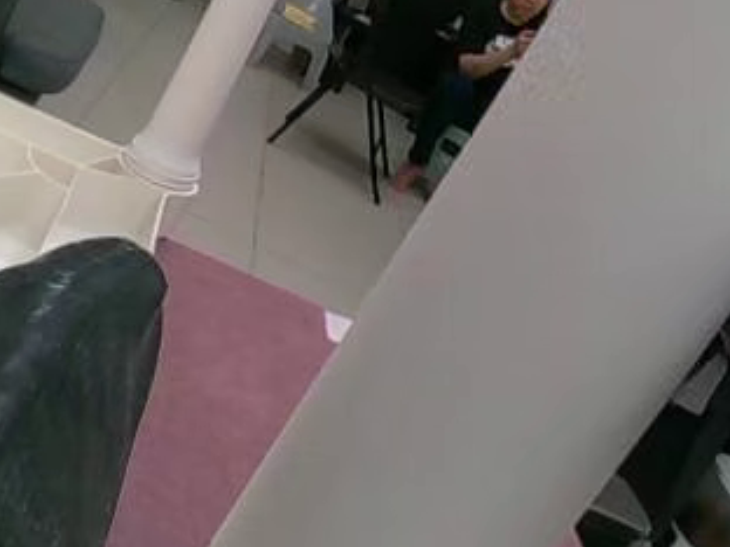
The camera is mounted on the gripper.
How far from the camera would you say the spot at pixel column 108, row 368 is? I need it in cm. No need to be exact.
8 centimetres

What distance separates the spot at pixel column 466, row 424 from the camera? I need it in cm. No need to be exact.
9 centimetres

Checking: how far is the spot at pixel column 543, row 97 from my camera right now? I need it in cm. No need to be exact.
8 centimetres

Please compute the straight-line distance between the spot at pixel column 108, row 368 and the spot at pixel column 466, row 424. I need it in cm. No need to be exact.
3 centimetres

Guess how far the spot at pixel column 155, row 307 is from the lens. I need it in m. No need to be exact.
0.10 metres

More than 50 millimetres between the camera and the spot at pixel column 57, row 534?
Yes

